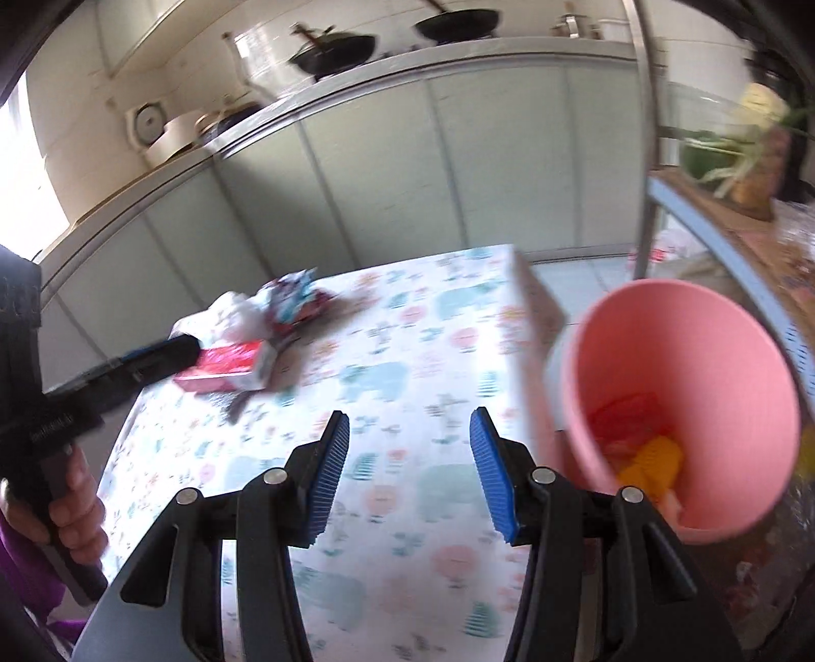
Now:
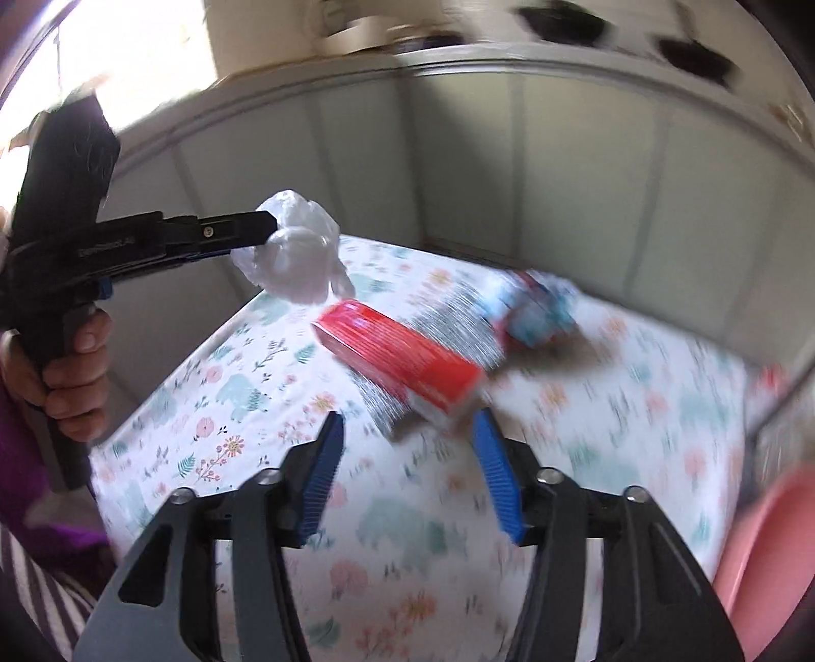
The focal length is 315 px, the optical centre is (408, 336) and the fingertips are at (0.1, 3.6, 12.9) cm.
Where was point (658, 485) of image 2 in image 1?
[425, 366]
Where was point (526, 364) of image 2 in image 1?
[304, 337]
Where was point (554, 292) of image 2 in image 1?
[296, 279]
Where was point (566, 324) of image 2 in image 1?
[308, 296]
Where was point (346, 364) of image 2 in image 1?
[200, 393]
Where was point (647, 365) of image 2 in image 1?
[401, 292]
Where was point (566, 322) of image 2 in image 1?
[308, 295]
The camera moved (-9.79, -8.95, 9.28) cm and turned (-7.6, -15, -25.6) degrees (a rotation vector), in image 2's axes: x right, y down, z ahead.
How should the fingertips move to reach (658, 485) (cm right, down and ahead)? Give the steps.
In image 1: (425, 366)
Lens distortion: too large to triangulate
Depth ≈ 14.4 cm
Right of the camera ≈ 16.9 cm
Down from the camera ≈ 10.1 cm
From the fingertips = (right, down, depth) - fingertips = (16.9, 10.1, 14.4) - (0.1, 3.6, 12.9) = (16.8, 6.5, 1.5) cm
Is that point where the fingertips would close? no
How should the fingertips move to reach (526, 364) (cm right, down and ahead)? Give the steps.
In image 1: (304, 337)
Lens distortion: too large to triangulate
Depth ≈ 23.1 cm
Right of the camera ≈ 9.1 cm
Down from the camera ≈ 2.2 cm
From the fingertips = (right, down, depth) - fingertips = (9.1, 2.2, 23.1) - (0.1, 3.6, 12.9) = (9.0, -1.4, 10.2) cm
Is that point where the fingertips would close? no
